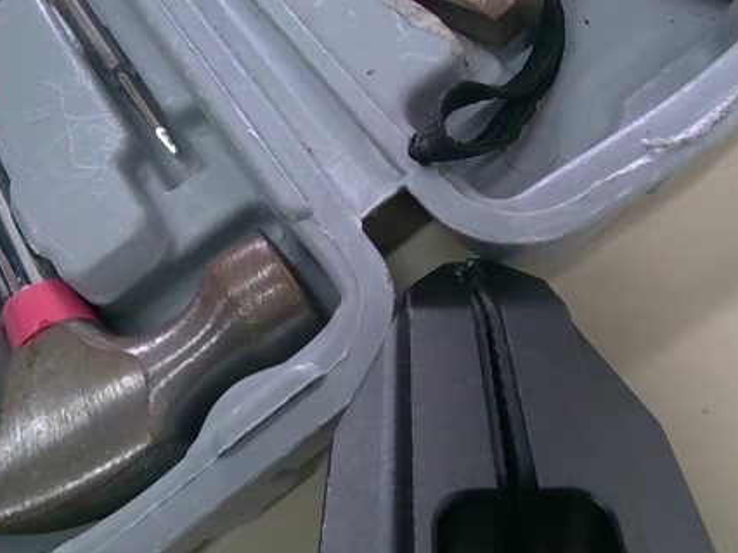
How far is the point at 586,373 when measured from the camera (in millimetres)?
74

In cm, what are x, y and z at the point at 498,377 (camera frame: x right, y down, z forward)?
(1.3, 1.0, 7.1)

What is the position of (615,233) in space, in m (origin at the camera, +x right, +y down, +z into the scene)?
(0.036, -0.006, 0.097)

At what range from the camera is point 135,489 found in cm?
9.2

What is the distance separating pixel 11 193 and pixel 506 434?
0.298 feet

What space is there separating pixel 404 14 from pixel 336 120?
0.82 inches

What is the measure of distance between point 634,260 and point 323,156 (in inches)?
1.82

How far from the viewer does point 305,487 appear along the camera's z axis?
0.338 feet

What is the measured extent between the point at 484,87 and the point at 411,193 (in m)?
0.02

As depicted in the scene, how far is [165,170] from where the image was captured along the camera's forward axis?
11.0 cm

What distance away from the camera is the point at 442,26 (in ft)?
0.33

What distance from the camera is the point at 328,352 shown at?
86 millimetres

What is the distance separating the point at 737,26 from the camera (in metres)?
0.09

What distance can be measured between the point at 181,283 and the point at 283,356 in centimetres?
2.4

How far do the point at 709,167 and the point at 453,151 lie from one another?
3.8 centimetres

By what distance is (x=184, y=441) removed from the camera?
92 millimetres

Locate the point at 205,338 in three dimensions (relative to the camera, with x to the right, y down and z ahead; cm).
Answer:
(-2.2, 0.8, 9.4)

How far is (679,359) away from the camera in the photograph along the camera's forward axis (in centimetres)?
9.0
